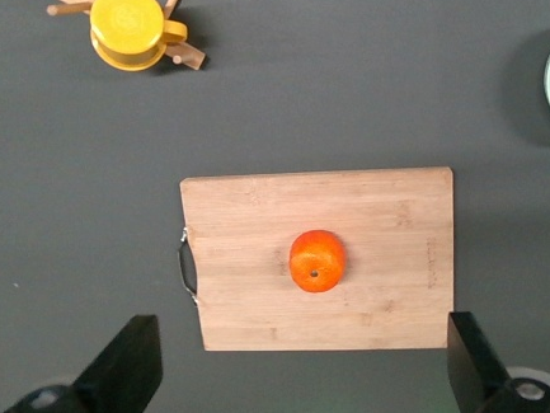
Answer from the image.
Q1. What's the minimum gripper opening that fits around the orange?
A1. 0.068 m

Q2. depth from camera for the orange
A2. 0.557 m

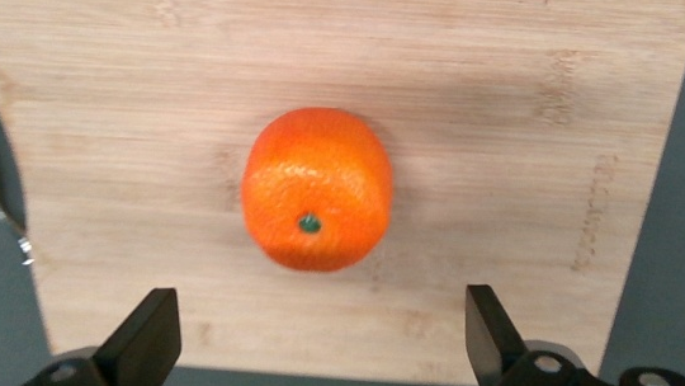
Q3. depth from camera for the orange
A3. 0.192 m

